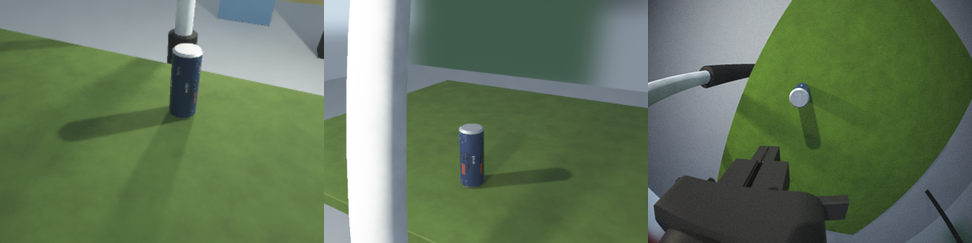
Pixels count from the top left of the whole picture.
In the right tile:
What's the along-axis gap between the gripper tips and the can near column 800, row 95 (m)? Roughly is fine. 0.27m.
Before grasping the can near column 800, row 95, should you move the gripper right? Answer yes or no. Yes.
